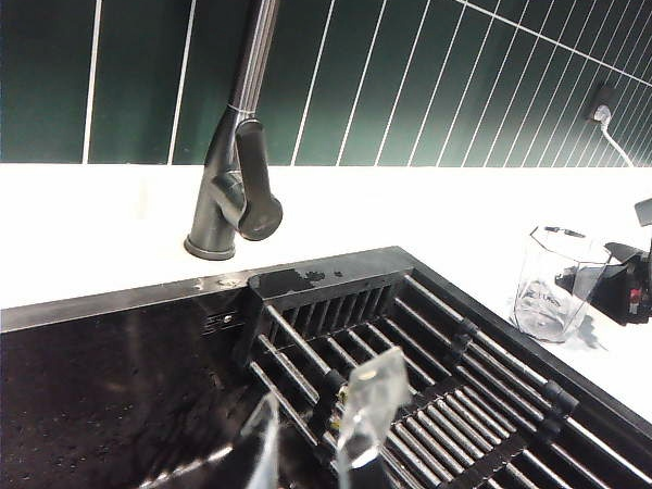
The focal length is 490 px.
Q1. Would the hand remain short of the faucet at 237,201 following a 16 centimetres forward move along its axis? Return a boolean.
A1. true

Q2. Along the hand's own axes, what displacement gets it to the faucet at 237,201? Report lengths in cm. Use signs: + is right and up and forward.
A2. [-9.2, -9.7, 29.9]

